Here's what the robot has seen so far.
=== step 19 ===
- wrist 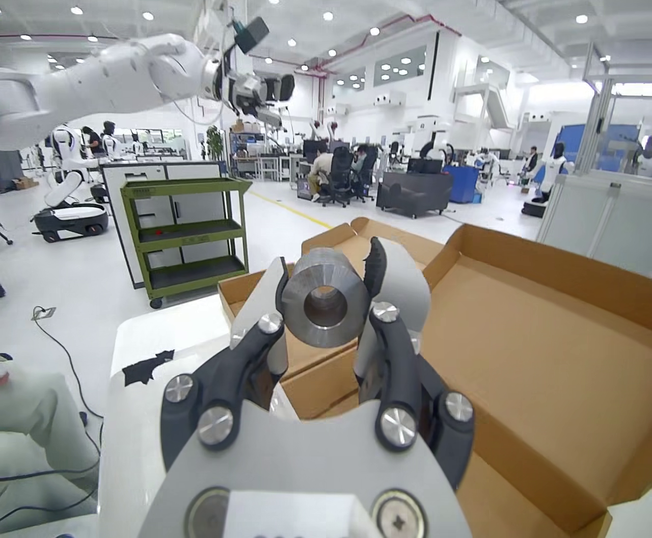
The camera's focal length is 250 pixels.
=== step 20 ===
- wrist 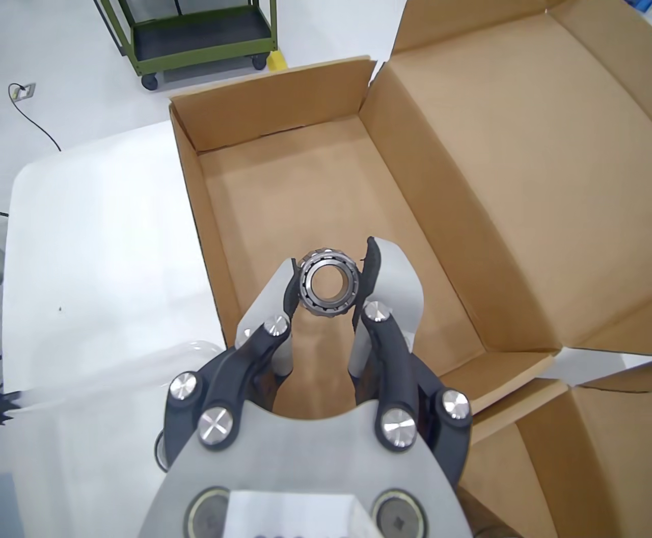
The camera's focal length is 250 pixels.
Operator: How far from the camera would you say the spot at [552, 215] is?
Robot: Approximately 17 cm.
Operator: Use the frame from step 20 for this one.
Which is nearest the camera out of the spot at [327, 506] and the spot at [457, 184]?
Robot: The spot at [327, 506], it seems.
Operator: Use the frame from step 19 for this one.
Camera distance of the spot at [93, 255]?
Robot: 217 cm.
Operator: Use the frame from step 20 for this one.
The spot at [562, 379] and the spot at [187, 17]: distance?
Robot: Close to 168 cm.
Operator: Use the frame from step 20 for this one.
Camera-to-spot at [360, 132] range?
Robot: 28 cm.
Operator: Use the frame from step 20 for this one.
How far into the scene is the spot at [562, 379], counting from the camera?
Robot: It's about 15 cm away.
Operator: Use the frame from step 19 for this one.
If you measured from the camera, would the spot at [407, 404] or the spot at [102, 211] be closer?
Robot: That would be the spot at [407, 404].
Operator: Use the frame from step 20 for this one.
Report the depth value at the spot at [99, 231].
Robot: The spot at [99, 231] sits about 24 cm away.
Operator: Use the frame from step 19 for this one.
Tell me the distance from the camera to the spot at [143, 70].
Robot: It's about 41 cm away.
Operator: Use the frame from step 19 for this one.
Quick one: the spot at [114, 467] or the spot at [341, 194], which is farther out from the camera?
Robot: The spot at [341, 194] lies farther out.
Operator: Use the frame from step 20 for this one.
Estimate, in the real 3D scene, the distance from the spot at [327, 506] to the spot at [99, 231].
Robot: That's roughly 31 cm.
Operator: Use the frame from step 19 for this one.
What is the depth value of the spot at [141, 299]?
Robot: The camera is 159 cm from the spot at [141, 299].
